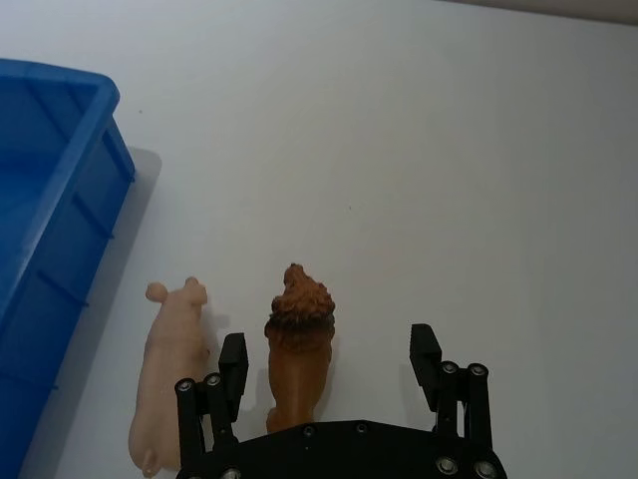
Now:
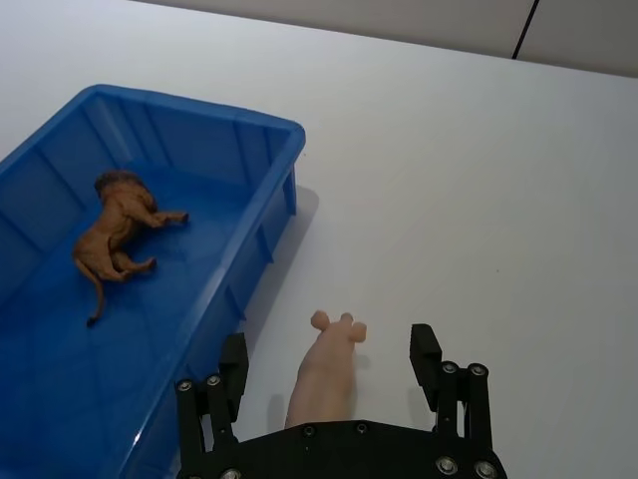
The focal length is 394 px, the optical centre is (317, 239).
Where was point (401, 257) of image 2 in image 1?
[255, 210]
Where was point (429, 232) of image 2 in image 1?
[281, 179]
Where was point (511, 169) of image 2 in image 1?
[358, 105]
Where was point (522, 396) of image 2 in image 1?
[379, 323]
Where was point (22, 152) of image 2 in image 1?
out of view
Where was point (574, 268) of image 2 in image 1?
[419, 195]
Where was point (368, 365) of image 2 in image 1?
[230, 326]
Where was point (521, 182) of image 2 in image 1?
[368, 117]
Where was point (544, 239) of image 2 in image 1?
[392, 171]
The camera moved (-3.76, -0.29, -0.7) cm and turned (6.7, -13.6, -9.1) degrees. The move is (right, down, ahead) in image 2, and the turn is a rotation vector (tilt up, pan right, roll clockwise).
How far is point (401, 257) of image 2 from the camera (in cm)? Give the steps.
Same point in image 1: (255, 210)
Lens distortion: small
Corrected for the turn = (255, 210) rotated by (-6.7, 13.6, 9.1) degrees = (351, 254)
Shift in x = 351 - 401 = -50 px
Pixels from centre = 351 - 317 = 34 px
Depth = (focal length * move right - pixels from centre * move ahead) / shift = (394 * (-3.76) - 34 * (-0.7)) / (-50) = (-1481.44 - (-23.8)) / (-50) = -1457.64 / (-50) = 29.2 cm
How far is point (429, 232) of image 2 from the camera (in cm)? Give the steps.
Same point in image 1: (281, 179)
Lens distortion: small
Corrected for the turn = (281, 179) rotated by (-6.7, 13.6, 9.1) degrees = (381, 228)
Shift in x = 381 - 429 = -48 px
Pixels from centre = 381 - 317 = 64 px
Depth = (focal length * move right - pixels from centre * move ahead) / shift = (394 * (-3.76) - 64 * (-0.7)) / (-48) = (-1481.44 - (-44.8)) / (-48) = -1436.64 / (-48) = 29.9 cm
